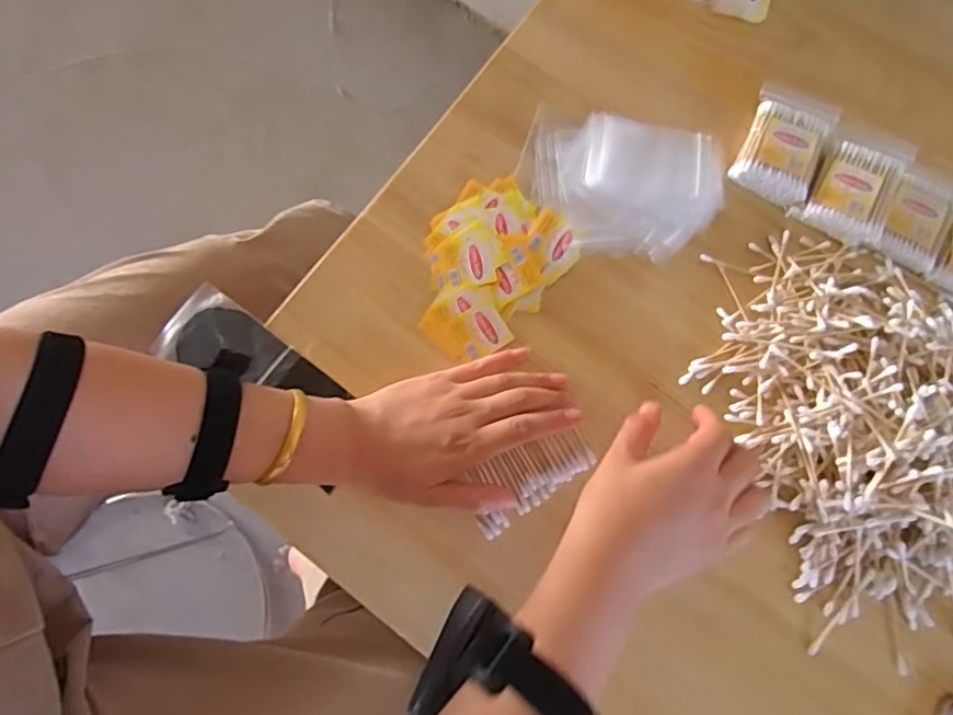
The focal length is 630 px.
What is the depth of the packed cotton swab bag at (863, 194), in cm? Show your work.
Edges: (879, 135), (832, 237)
Actual span ≈ 9.1 cm
Apparent span = √((879 - 832)² + (237 - 135)²) = 112 px
Depth = focal length × actual span / apparent span = 630 × 9.1 / 112 = 51.2 cm
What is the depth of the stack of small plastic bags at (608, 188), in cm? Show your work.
Edges: (517, 173), (723, 173)
Actual span ≈ 17.2 cm
Apparent span = 723 - 517 = 206 px
Depth = focal length × actual span / apparent span = 630 × 17.2 / 206 = 52.6 cm
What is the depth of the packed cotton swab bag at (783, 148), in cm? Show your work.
Edges: (805, 97), (763, 199)
Actual span ≈ 9.2 cm
Apparent span = √((805 - 763)² + (199 - 97)²) = 110 px
Depth = focal length × actual span / apparent span = 630 × 9.2 / 110 = 52.7 cm
